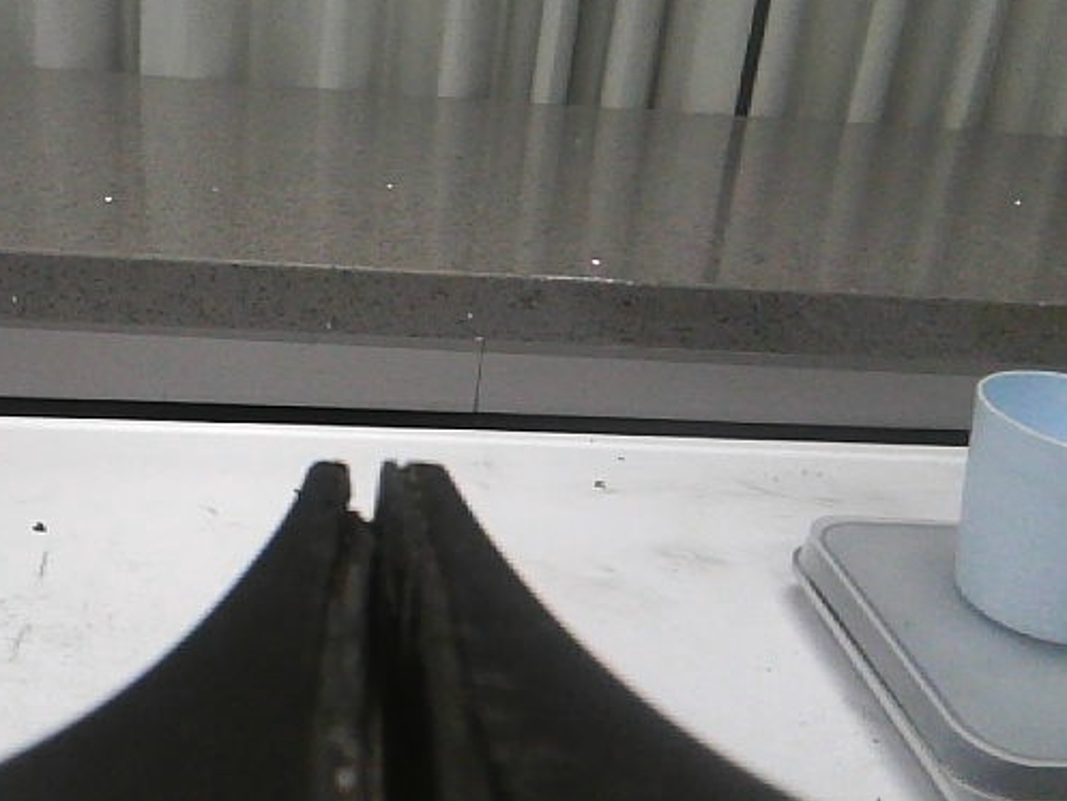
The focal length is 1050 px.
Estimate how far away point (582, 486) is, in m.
0.557
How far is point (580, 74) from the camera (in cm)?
116.9
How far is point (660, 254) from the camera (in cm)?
63.7
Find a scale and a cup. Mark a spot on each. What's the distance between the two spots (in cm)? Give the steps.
Scale: pixel (975, 694), depth ≈ 36.5 cm
Cup: pixel (1014, 565), depth ≈ 38.8 cm
Offset across the image ≈ 4.7 cm
Depth offset = 38.8 − 36.5 = 2.3 cm
Total distance = √(offset across the image² + depth offset²) = √(4.7² + 2.3²) = 5.2 cm
